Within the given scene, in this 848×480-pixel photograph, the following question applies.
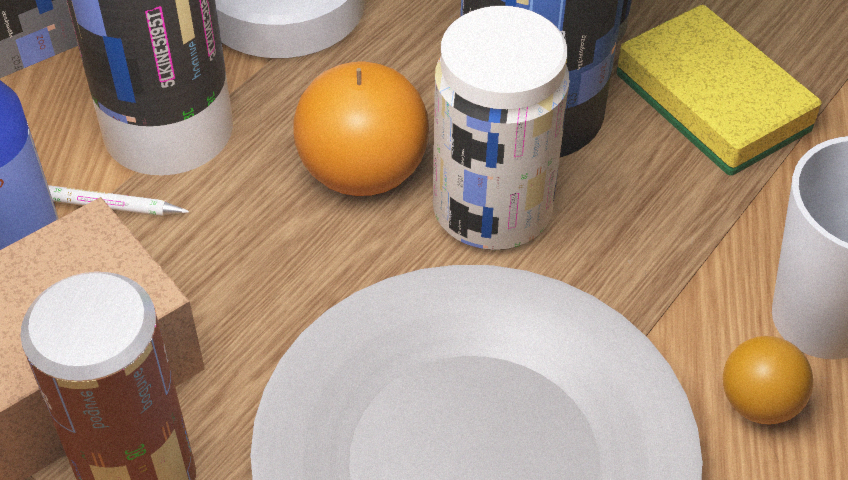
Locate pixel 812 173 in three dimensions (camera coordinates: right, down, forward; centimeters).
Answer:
(18.9, -3.2, 63.7)

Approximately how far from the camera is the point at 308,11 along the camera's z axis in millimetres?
781

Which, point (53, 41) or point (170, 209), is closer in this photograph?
point (170, 209)

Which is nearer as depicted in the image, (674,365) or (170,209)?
(674,365)

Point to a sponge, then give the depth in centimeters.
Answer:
(717,89), 75.5 centimeters

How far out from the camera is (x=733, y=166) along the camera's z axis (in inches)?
29.12

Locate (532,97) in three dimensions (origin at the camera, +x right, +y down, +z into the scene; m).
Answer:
(0.052, -0.068, 0.623)

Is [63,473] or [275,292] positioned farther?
[275,292]

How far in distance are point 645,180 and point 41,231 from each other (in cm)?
33.2

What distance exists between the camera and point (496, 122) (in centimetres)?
62.9

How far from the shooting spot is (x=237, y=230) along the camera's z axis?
71.9cm

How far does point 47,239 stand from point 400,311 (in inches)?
7.00

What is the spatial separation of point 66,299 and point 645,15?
453 mm

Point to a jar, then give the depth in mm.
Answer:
[498, 126], 630 mm

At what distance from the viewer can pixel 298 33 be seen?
2.582 ft

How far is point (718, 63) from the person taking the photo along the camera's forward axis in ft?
2.522

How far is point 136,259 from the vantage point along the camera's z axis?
630 millimetres

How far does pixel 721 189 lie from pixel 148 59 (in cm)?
32.4

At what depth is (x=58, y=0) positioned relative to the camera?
782mm
